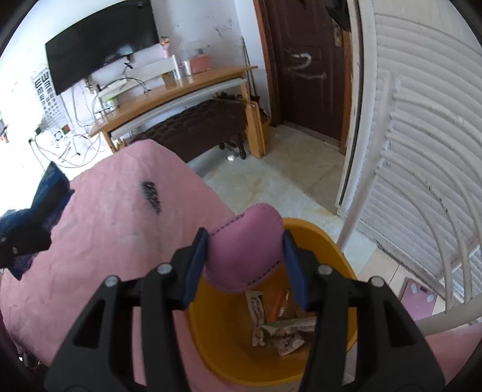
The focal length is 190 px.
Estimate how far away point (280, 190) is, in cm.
121.6
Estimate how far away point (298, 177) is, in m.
1.278
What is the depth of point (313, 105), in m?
1.454
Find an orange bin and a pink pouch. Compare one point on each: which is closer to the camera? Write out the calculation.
Orange bin: pixel (217, 347), depth ≈ 21.6 cm
Pink pouch: pixel (244, 253), depth ≈ 9.9 cm
Depths: 9.9 < 21.6
Closer: pink pouch
